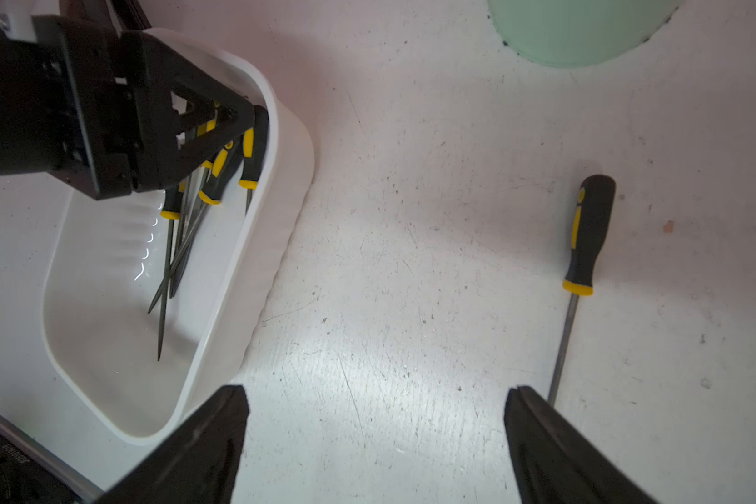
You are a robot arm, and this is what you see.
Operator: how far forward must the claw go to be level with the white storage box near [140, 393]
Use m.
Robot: Roughly 0.091 metres ahead of the tips.
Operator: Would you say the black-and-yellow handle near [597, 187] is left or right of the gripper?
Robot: Confirmed: right.
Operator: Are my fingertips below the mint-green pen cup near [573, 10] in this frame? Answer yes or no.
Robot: Yes.
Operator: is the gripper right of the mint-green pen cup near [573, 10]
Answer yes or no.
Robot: no
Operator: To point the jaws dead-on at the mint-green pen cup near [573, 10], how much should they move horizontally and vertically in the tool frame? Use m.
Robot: In the gripper's own frame, pointing the fingers straight at the mint-green pen cup near [573, 10] calls for a shift of 0.089 metres to the right and 0.111 metres up.
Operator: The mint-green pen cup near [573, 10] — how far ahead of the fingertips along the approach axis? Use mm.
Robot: The mint-green pen cup near [573, 10] is 111 millimetres ahead.
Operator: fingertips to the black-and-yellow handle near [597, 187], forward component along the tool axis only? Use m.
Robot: Still 0.095 metres.
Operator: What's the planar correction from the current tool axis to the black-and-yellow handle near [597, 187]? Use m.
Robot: The in-plane displacement from the gripper axis to the black-and-yellow handle near [597, 187] amounts to 0.114 metres to the right and 0.034 metres up.
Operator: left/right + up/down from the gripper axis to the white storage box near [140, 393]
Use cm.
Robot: Aligning the claw with the white storage box near [140, 393] in the gripper frame takes 18.4 centimetres to the left and 11.6 centimetres down.
